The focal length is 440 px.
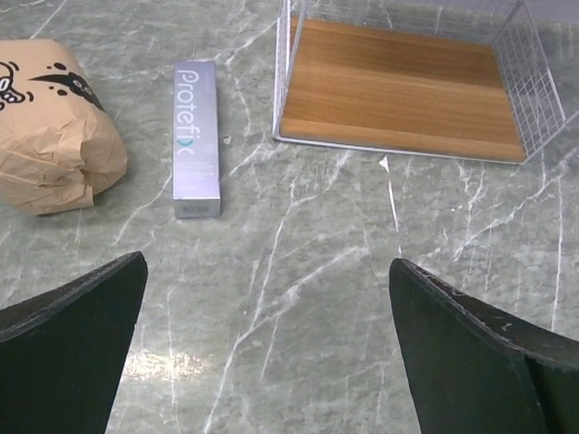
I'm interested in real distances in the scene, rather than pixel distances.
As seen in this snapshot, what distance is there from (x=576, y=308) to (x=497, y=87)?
285mm

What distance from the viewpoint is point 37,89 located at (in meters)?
0.33

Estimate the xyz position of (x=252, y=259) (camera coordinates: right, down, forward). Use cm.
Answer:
(-3.5, 4.0, 41.3)

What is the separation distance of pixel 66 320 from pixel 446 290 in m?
0.09

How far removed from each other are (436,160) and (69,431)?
47.6 cm

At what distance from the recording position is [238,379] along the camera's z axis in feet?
1.20

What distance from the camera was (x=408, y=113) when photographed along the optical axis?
512mm

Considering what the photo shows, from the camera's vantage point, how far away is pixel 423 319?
11.3 cm

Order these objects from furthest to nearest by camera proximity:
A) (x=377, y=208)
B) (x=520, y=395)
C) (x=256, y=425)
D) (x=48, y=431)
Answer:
(x=377, y=208) > (x=256, y=425) > (x=48, y=431) > (x=520, y=395)

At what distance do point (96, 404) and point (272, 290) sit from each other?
11.56 inches

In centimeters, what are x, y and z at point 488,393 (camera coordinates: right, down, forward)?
(3.6, 3.2, 7.8)

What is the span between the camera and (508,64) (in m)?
0.60

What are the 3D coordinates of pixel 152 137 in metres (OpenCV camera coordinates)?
(-0.144, -0.084, 0.456)

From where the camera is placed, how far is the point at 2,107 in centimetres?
32.2

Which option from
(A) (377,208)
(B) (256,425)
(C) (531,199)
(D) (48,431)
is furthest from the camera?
(C) (531,199)

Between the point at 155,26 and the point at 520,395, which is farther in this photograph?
the point at 155,26

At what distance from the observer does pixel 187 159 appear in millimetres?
406

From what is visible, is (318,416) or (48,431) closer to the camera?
(48,431)

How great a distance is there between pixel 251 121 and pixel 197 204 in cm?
13.6

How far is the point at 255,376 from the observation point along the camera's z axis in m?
0.37

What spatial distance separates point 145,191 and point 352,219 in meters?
0.21

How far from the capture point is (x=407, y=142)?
1.621 feet

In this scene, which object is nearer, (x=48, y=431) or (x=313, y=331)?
(x=48, y=431)
